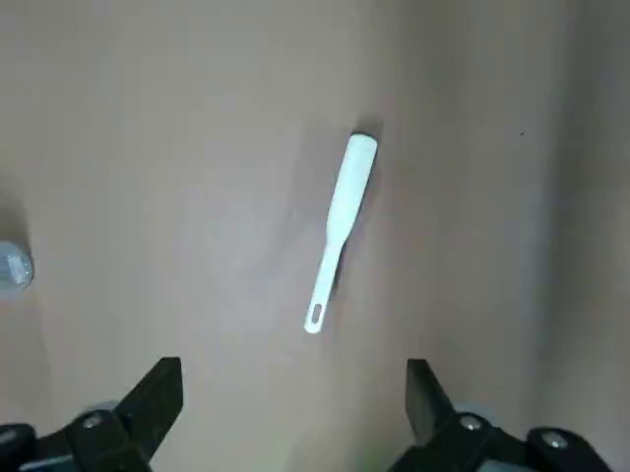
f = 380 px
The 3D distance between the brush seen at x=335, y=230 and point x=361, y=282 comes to 11.2 centimetres.
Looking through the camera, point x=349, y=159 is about 51.0 centimetres away.
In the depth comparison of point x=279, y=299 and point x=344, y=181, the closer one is point x=344, y=181.
